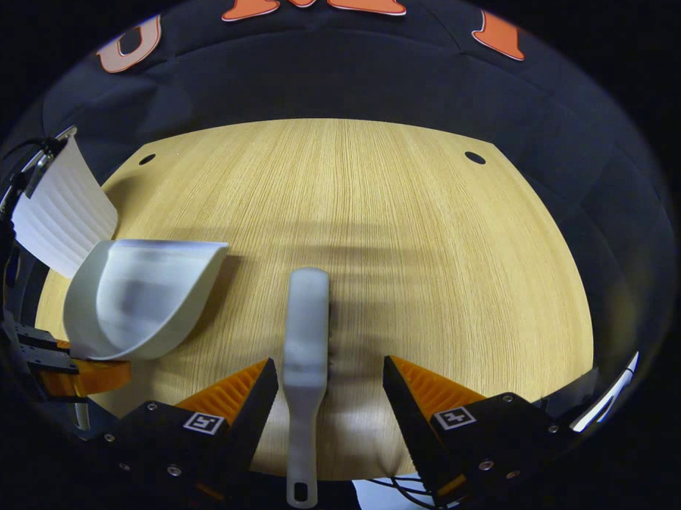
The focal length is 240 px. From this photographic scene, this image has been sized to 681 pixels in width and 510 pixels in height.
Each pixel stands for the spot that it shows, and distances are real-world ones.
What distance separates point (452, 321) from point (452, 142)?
0.503 meters

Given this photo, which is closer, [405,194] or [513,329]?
[513,329]

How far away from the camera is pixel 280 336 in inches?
8.35

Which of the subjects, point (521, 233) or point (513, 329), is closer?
point (513, 329)

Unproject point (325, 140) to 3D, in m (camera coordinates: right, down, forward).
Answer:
(-0.027, -0.267, 0.429)

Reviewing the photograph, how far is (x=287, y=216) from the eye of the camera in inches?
11.54

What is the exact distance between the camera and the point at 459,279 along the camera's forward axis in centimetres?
26.0

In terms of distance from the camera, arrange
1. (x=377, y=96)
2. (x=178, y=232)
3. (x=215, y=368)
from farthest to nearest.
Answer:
(x=377, y=96) → (x=178, y=232) → (x=215, y=368)

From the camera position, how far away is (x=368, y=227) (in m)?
0.293

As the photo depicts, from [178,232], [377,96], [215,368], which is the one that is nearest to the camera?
[215,368]

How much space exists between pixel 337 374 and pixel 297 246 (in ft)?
0.540

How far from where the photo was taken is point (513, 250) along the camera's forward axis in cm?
29.2

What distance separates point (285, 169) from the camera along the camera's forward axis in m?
0.356

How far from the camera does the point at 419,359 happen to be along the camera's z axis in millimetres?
207

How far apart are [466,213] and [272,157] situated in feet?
1.134

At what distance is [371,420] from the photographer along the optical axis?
170 mm

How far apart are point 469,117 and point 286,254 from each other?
63.2 cm

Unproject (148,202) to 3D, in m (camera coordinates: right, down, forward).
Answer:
(-0.348, -0.115, 0.315)

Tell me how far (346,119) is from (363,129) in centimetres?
7.8

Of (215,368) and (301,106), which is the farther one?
(301,106)

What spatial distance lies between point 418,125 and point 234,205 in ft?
1.722

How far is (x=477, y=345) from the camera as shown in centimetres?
21.3

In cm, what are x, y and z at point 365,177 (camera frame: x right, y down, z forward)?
(4.1, -13.8, 35.2)
